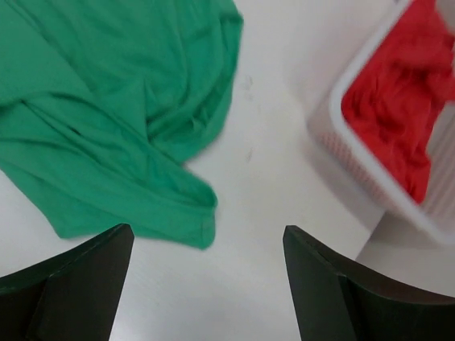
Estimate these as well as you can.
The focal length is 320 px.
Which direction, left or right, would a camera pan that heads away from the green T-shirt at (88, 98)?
Right
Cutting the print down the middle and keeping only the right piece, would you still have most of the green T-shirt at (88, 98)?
No
